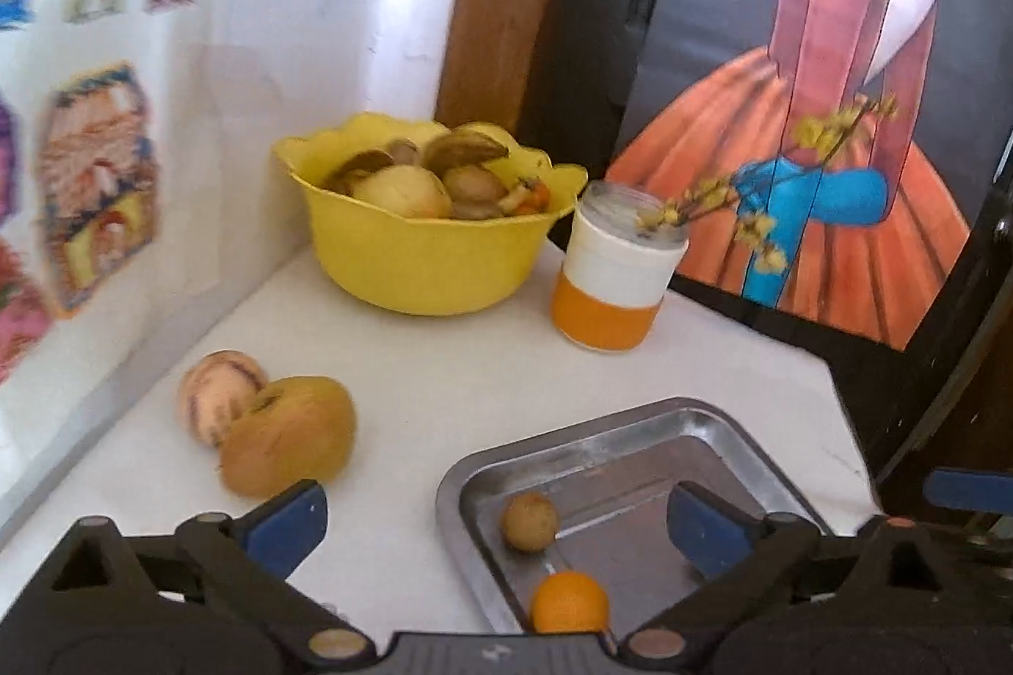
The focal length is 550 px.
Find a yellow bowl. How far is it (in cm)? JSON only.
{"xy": [420, 267], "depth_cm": 31.9}
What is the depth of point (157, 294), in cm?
25.3
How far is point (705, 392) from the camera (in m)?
0.375
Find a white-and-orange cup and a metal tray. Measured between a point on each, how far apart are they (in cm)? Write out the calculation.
White-and-orange cup: at (616, 271), depth: about 34.2 cm
Metal tray: at (608, 472), depth: about 29.2 cm
Offset across the image: about 12.0 cm
Depth offset = 34.2 - 29.2 = 5.0 cm
Distance = sqrt(offset across the image^2 + depth offset^2) = sqrt(12.0^2 + 5.0^2) = 13.0 cm
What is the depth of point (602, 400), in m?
0.345
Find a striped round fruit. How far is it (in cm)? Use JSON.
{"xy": [221, 387], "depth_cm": 23.3}
